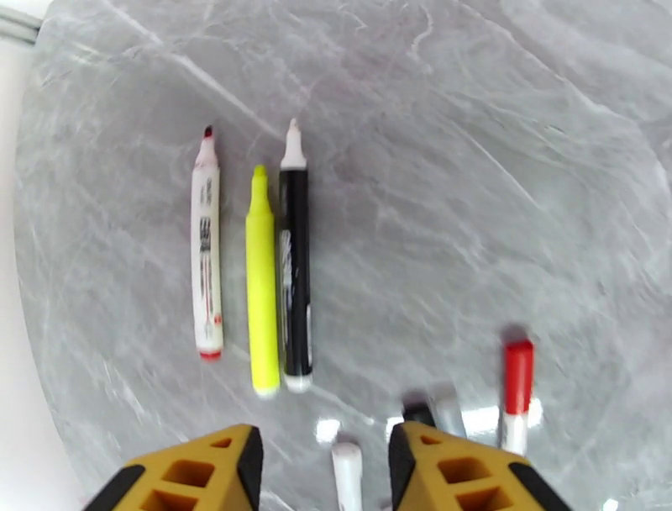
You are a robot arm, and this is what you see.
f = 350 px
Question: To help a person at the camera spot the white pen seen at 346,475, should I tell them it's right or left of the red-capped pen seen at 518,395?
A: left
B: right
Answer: A

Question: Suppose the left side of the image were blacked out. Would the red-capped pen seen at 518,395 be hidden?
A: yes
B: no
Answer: B

